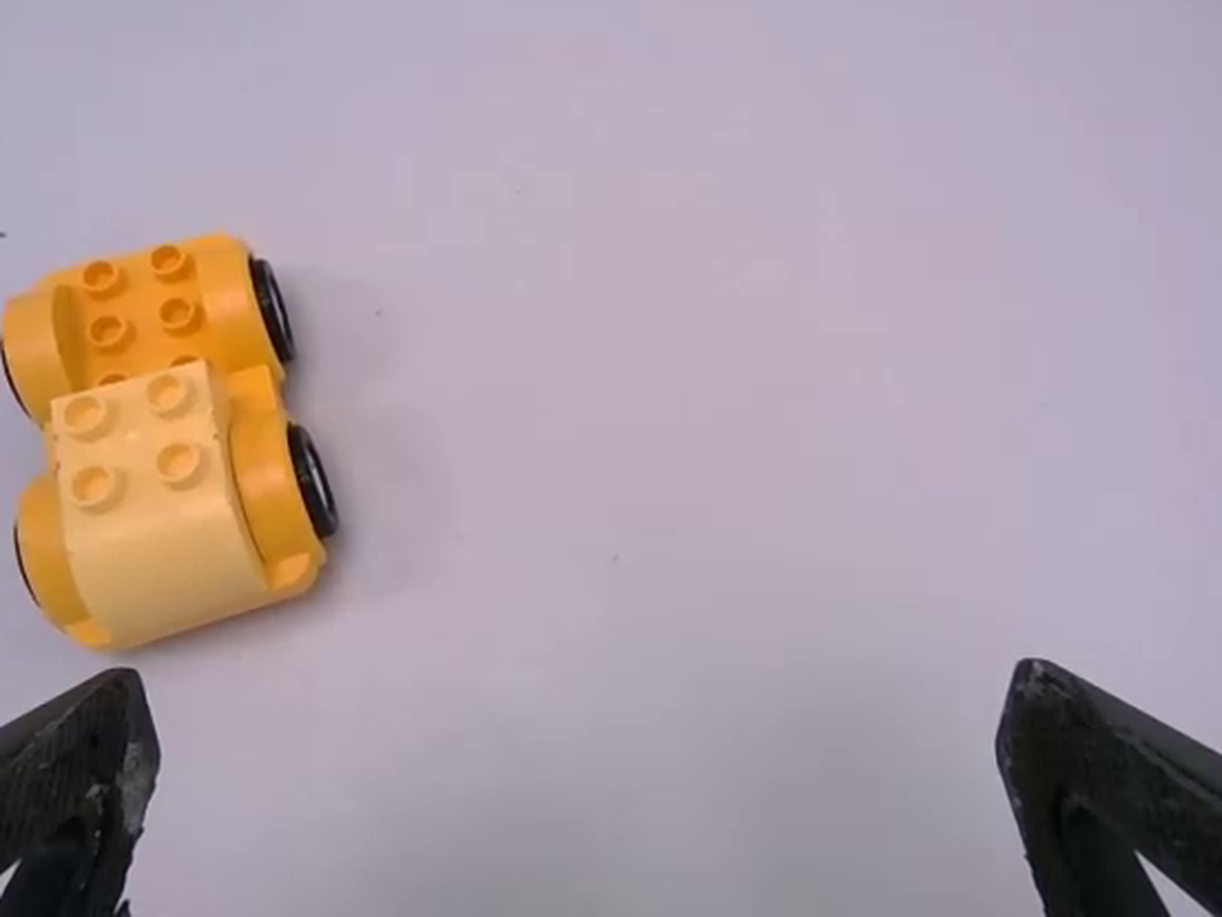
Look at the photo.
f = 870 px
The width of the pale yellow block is 3.3cm.
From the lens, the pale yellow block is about 16.8cm away.
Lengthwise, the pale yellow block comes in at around 5.2cm.
